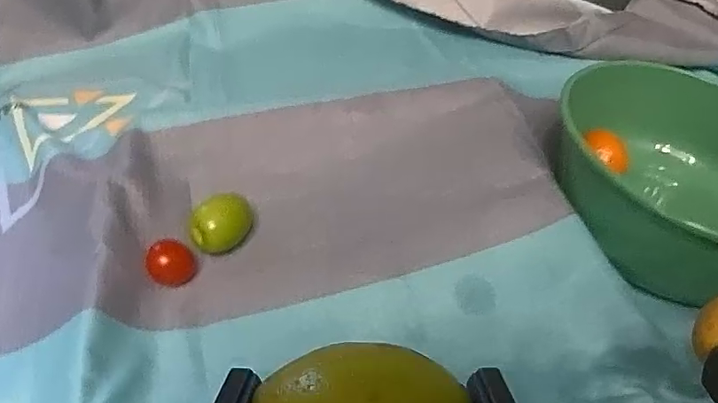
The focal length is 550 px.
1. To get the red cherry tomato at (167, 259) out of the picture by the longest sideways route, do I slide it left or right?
right
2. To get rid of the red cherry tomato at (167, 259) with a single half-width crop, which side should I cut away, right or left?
left
